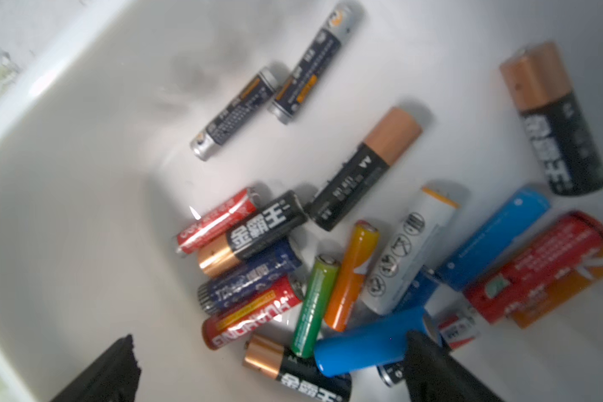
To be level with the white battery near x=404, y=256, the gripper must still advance 1.2 inches.
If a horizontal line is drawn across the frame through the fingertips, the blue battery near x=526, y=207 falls above it.
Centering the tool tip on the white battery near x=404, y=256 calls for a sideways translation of 2.3 inches to the right.
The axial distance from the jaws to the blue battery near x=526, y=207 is 1.1 inches.
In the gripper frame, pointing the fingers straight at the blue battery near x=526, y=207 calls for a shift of 3.8 inches to the right and 1.3 inches up.
